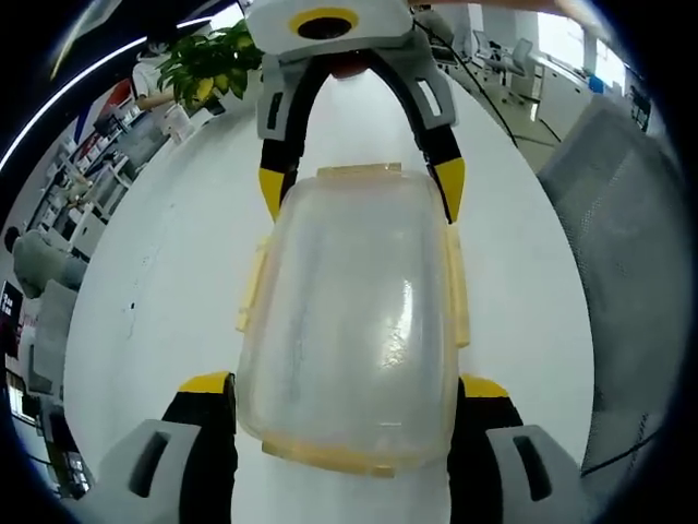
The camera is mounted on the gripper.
Measured from the camera, the food container @ column 351, row 316 is 107 mm away.
Measured in 3D, the distance from the food container @ column 351, row 316 to the surface at column 286, row 352 is 37 mm.
The camera's distance to the surface at column 192, row 146 comes out to 502 mm.
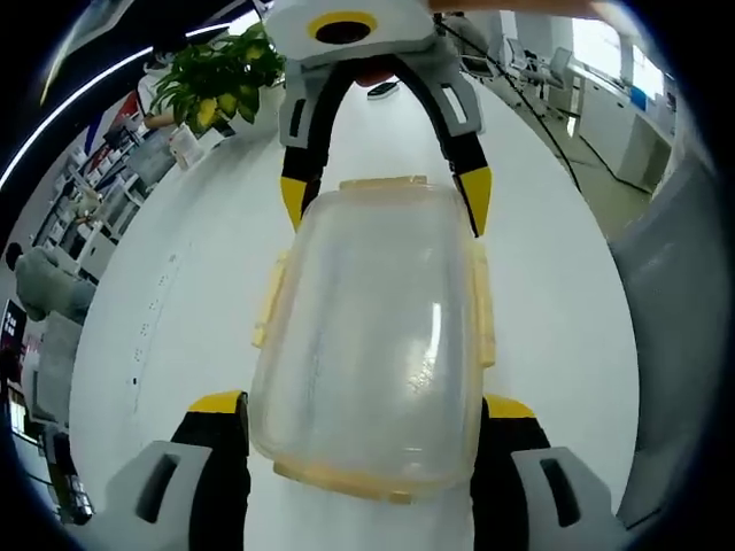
Measured from the camera, the surface at column 536, row 129 is 1556 mm away.
Measured in 3D, the distance from the surface at column 430, row 468 to the surface at column 523, row 198 is 270 mm.
The camera's distance to the surface at column 430, row 468 comes out to 73 mm.
